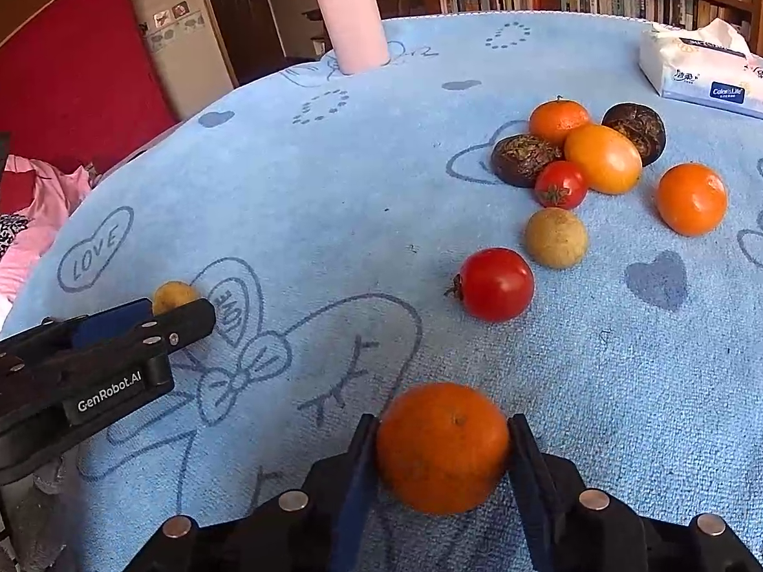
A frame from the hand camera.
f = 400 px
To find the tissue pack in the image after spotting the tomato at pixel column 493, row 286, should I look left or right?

Right

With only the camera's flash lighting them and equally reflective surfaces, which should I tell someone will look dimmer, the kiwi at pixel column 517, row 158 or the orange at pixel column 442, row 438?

The kiwi

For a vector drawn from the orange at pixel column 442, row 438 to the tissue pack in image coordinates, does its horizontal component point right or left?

Right

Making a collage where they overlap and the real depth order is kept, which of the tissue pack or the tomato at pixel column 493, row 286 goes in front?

The tomato

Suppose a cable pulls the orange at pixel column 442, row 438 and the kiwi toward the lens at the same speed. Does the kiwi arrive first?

No

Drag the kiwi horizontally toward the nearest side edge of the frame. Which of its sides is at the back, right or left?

Left

